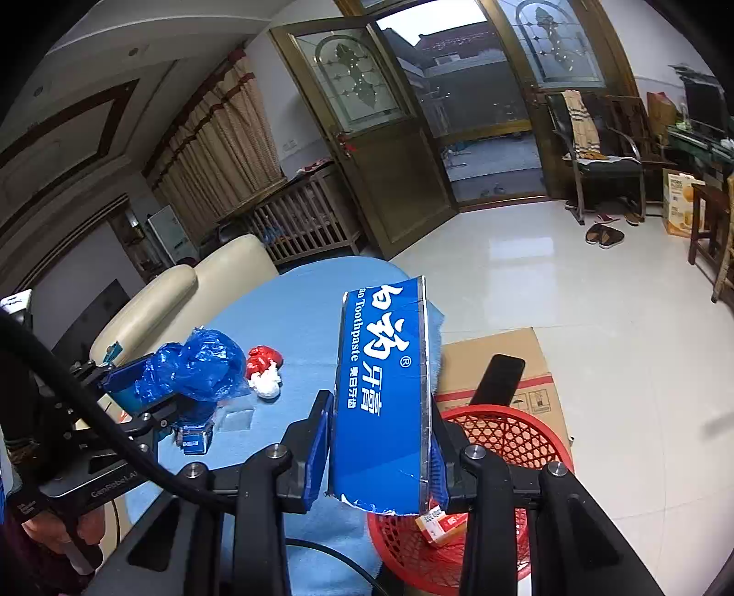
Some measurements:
**Camera distance of the small red-and-white carton? I need it in inches. Tell me briefly.**
Maybe 11.0 inches.

**Does the blue toothpaste box @ (x=383, y=390) measure wider than 2 inches across? Yes or no?**
No.

**what is distance of the cardboard box @ (x=478, y=357) to the camera
I need it in inches. Tell me briefly.**
22.0 inches, roughly.

